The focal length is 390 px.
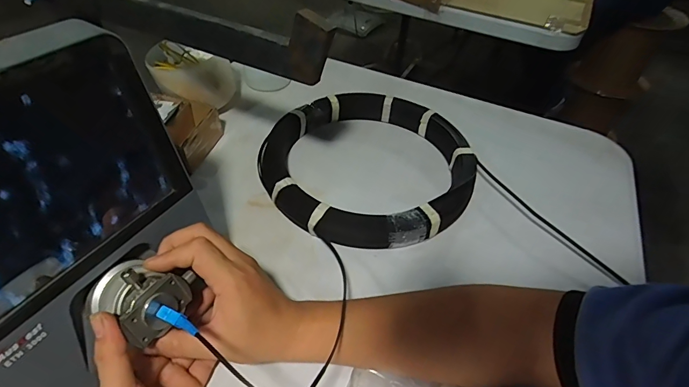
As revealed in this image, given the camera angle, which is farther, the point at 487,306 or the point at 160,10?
the point at 160,10

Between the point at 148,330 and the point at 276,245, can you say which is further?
the point at 276,245

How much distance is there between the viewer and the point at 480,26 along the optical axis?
108.0cm

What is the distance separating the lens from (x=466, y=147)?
0.567 metres

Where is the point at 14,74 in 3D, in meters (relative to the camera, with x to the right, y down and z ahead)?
(-0.203, -0.073, 0.239)

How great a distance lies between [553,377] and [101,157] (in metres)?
0.400

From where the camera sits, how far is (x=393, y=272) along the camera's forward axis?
1.551 ft

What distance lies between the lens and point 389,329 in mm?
356

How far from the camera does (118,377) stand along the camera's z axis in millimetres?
278

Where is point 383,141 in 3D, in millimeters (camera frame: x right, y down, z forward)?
(64, -86, 643)

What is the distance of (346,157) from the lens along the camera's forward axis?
0.616m

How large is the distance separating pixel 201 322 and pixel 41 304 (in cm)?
12.3

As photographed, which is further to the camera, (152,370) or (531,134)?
(531,134)

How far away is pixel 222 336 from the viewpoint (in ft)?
1.067

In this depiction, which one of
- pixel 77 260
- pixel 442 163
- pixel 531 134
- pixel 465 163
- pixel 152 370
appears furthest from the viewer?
pixel 531 134

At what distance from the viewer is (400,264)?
0.478 m

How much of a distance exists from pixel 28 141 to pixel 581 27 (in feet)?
4.007

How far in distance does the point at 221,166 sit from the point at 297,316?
0.999 ft

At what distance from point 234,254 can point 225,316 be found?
5.2 cm

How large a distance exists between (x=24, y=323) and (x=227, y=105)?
1.504 feet

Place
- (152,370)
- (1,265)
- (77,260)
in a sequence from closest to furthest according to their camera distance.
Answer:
(1,265)
(77,260)
(152,370)

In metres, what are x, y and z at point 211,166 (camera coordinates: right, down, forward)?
(-0.196, -0.041, 0.577)

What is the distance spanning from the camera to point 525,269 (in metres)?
0.476
